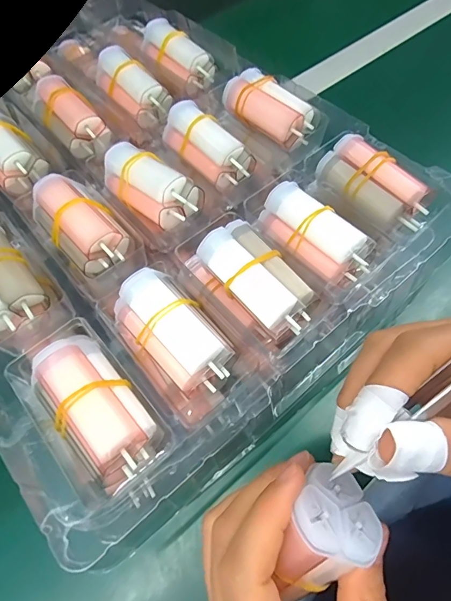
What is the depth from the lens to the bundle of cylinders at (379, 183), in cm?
24.1
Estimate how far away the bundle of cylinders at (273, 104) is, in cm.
28.0
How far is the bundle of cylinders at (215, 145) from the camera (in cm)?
26.7
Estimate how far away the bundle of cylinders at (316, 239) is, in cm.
22.6
